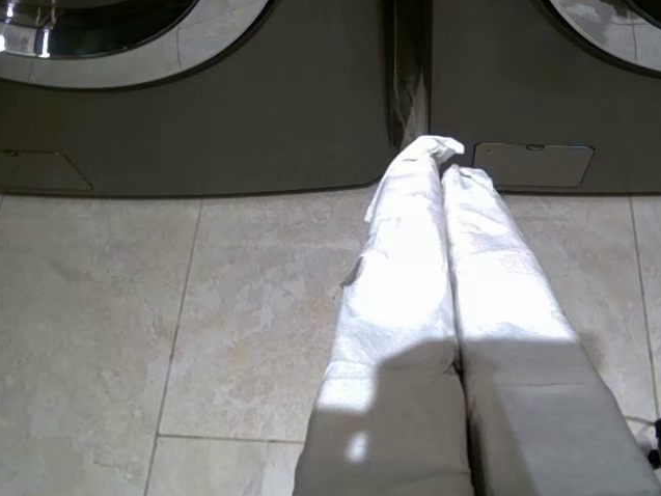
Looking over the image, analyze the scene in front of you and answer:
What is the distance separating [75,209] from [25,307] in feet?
0.575

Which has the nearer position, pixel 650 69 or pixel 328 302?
pixel 650 69

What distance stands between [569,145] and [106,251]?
2.380ft

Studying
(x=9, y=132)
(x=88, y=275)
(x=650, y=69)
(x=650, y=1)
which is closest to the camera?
(x=650, y=1)

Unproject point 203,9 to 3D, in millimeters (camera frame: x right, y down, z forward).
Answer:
(-133, -252, 715)

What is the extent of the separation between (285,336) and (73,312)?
33.4cm

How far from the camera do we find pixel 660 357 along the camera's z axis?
3.035 ft

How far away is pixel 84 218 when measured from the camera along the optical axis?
113.5 cm

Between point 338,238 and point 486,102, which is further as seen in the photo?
point 338,238

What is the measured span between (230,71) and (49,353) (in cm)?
52.5

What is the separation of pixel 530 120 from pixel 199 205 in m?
0.545

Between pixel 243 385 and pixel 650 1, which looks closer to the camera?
pixel 650 1

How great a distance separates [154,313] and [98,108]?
0.323 meters

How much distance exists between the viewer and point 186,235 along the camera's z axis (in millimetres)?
1100

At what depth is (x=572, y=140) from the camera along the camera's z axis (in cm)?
89.9

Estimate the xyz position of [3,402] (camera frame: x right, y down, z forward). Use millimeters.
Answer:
(-471, 222, 1022)

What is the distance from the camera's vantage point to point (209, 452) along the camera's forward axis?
3.129 feet

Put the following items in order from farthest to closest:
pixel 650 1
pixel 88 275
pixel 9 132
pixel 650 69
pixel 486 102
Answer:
pixel 88 275, pixel 9 132, pixel 486 102, pixel 650 69, pixel 650 1

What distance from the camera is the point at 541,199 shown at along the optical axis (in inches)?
41.31

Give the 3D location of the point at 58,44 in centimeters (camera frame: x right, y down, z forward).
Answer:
(-30.9, -23.3, 78.1)

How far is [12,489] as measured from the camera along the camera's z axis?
3.181ft

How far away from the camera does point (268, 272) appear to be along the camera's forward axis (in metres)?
1.057

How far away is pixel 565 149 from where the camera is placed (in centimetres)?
92.2
